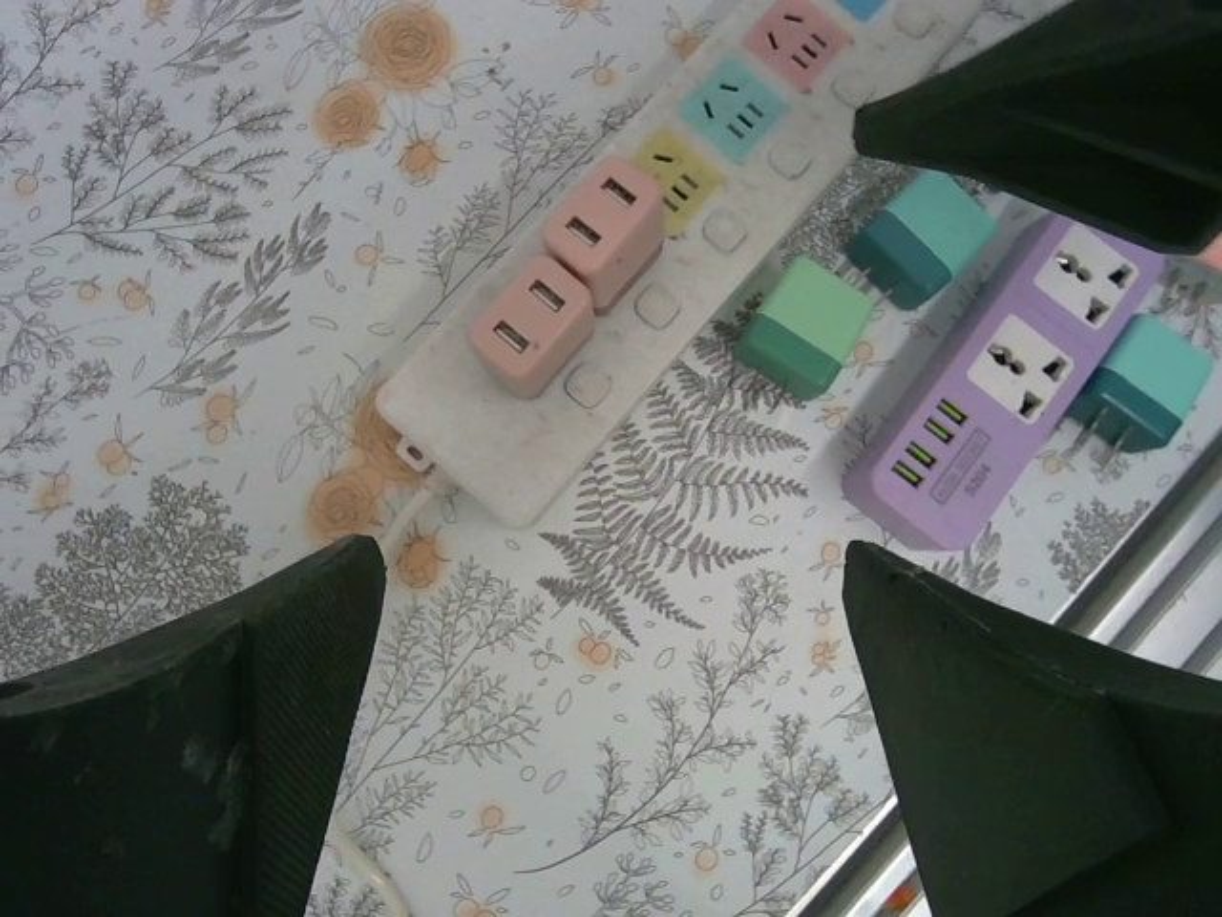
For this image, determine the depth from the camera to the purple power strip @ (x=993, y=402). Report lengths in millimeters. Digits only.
297

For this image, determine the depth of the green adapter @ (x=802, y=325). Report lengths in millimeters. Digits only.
300

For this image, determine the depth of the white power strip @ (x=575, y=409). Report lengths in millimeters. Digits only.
289

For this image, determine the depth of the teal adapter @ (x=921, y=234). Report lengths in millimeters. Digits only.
306

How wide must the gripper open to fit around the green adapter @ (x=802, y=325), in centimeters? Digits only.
4.1

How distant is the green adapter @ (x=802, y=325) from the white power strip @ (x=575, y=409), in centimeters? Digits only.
9.8

